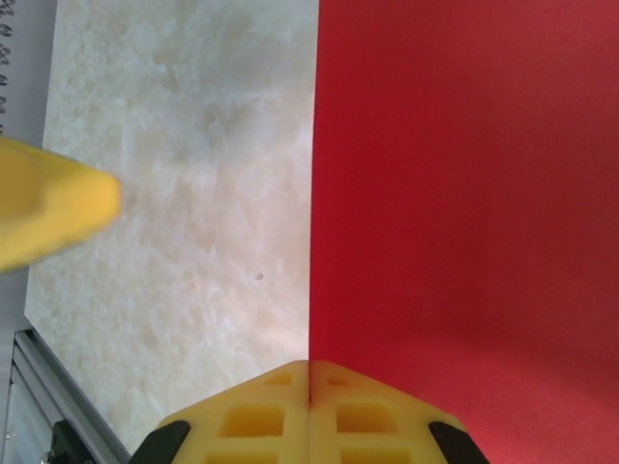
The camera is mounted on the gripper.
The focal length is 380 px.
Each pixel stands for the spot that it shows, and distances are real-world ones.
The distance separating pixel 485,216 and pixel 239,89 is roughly 15.9 centimetres.
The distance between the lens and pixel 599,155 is 10.9 centimetres.
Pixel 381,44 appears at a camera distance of 15.6 centimetres.
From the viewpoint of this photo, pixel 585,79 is 11.1 centimetres away.
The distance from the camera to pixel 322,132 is 17.7 centimetres.
